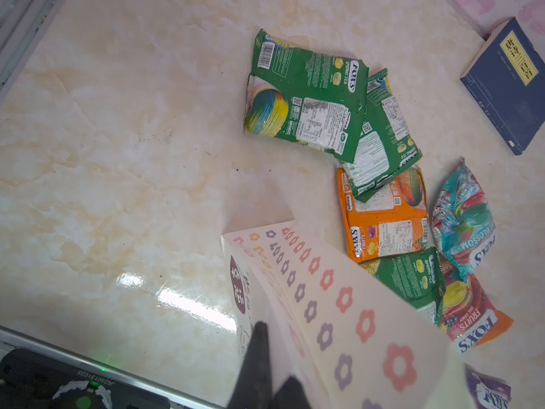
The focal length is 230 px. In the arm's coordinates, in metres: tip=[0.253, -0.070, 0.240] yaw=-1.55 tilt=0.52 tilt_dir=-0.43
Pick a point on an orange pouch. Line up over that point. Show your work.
Orange pouch: pixel (386, 227)
Going straight down, the gripper lands at: (224, 244)
Error right in the image ≈ 0.236 m
Error up in the image ≈ 0.017 m
Image right, in the arm's axes = (cos(yaw), sin(yaw)) = (cos(-1.55), sin(-1.55)) = (0.021, -1.000)
Image up, in the arm's axes = (-sin(yaw), cos(yaw)) = (1.000, 0.021)
Move = error right × image right + error up × image up = 0.236 × (0.021, -1.000) + 0.017 × (1.000, 0.021) = (0.022, -0.236) m
Target = tip + move = (0.253, -0.070) + (0.022, -0.236) = (0.275, -0.306) m
Length of the move = √(0.022² + (-0.236)²) = 0.237 m
Lined up already (within 0.02 m)? 0.237 ≥ 0.02, so no
